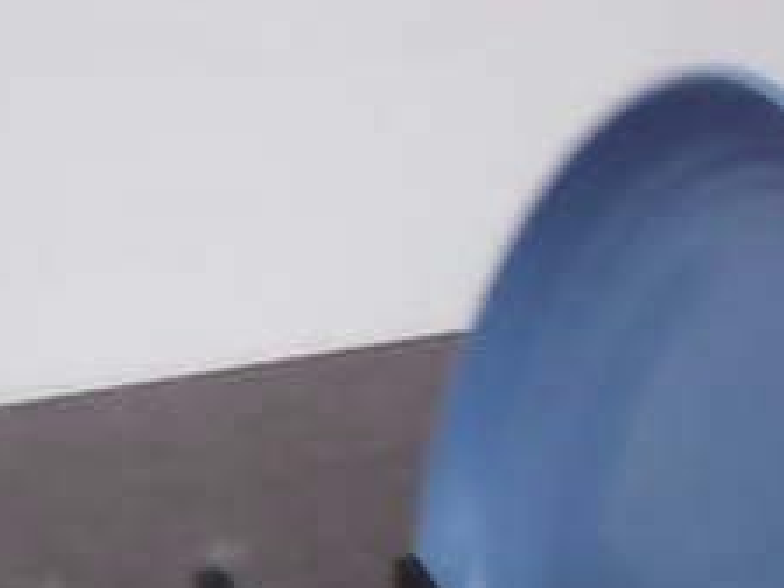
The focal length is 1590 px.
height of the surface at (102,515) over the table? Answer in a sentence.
It's 0.000 metres up.
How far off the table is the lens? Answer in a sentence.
It's 0.263 metres up.
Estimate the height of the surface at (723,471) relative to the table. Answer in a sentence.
It's 0.109 metres up.
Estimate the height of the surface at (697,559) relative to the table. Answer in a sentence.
It's 0.088 metres up.
